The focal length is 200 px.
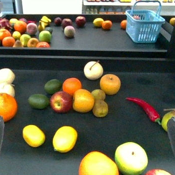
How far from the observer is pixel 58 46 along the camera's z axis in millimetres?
1293

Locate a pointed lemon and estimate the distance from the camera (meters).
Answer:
(65,139), 0.582 meters

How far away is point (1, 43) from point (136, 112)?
0.95m

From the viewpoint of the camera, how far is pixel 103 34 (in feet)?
4.91

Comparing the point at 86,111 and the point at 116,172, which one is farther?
the point at 86,111

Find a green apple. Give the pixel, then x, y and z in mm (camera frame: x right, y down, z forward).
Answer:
[131, 158], at (111, 179, 527)

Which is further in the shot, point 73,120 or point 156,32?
point 156,32

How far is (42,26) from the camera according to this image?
150.0 centimetres

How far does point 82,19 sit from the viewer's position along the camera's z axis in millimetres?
1607

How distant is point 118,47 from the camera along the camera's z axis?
1.31 metres

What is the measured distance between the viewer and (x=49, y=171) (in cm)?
54.6

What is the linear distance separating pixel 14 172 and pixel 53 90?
36.1cm

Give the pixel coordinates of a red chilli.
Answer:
(144,108)

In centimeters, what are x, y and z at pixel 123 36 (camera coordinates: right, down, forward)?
(26.0, -37.8, 148.9)

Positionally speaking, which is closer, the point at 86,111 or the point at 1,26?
the point at 86,111

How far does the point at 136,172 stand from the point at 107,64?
588 millimetres

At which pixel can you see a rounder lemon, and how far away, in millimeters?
(33, 134), 594 millimeters

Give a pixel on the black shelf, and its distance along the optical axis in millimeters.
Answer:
(143,84), 933 millimeters

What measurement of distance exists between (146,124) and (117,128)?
0.342 ft

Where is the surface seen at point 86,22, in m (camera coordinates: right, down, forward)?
(-0.005, -0.561, 1.727)

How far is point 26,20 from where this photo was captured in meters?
1.62

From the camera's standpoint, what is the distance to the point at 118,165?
53.7 cm
